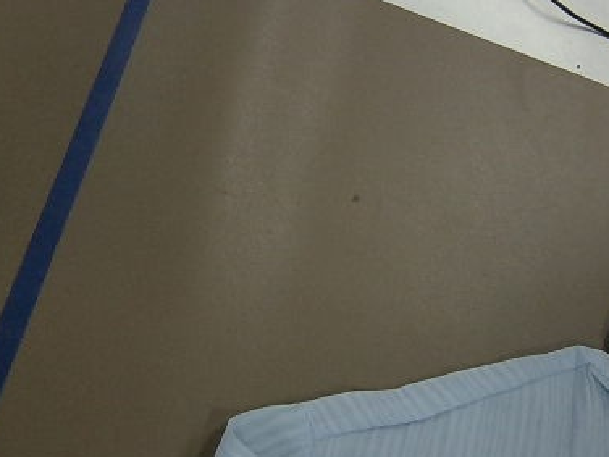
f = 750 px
how far the spot at pixel (354, 0) from the spot at pixel (243, 207)
(in cm)
=> 13.1 cm
What depth would a depth sensor at the camera report for the spot at pixel (354, 0)? (in cm)
=> 38.1 cm
For the spot at pixel (173, 357) and the spot at pixel (535, 96), which is farther from the camera?
=> the spot at pixel (535, 96)
depth from camera for the spot at pixel (243, 207)
(in cm)
=> 32.7 cm
